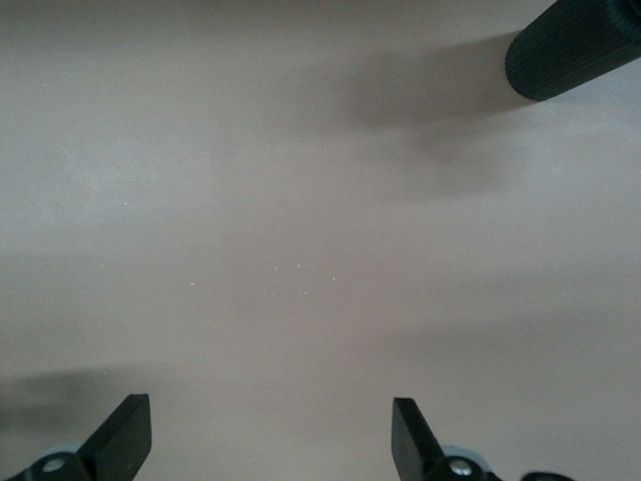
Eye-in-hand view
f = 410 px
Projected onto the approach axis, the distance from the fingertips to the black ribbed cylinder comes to 25.5 cm.
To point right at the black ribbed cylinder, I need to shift 28.0 cm to the right and 24.0 cm up.
